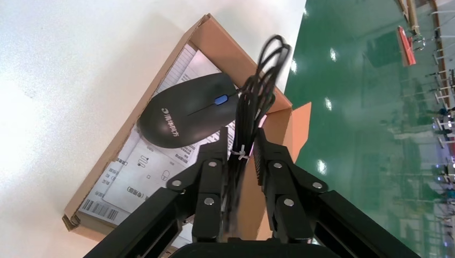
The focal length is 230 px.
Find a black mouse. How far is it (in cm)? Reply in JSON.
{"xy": [184, 110], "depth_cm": 22.1}
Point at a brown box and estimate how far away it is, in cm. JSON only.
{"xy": [214, 40], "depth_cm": 27.1}
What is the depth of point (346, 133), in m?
2.13
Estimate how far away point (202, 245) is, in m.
0.07
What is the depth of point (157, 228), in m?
0.08
